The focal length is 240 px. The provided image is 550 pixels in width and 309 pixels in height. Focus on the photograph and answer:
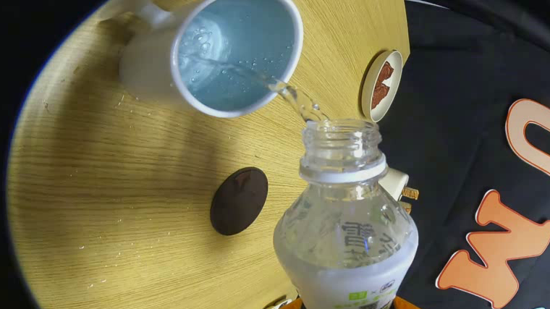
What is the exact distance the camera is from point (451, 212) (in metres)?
0.48

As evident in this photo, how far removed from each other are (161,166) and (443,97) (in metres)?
0.76

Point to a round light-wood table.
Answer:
(119, 220)

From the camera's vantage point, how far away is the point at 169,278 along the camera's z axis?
262 millimetres

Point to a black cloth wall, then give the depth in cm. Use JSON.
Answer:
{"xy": [459, 147], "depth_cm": 52.4}

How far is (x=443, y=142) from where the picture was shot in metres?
0.55

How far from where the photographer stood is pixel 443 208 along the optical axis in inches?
19.64

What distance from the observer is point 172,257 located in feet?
0.86

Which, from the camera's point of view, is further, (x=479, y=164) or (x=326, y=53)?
(x=479, y=164)

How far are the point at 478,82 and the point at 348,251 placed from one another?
843 mm

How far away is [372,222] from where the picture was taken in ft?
0.24

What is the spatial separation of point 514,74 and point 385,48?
542 mm

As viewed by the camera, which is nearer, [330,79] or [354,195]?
[354,195]

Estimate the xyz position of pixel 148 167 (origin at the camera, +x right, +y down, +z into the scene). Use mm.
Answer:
(-127, 7, 212)

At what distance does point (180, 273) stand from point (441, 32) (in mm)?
1118

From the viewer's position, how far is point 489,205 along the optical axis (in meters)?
0.43

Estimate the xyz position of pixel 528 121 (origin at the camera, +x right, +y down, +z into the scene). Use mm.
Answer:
(747, -185, 417)

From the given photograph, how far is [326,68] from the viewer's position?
36.7 cm
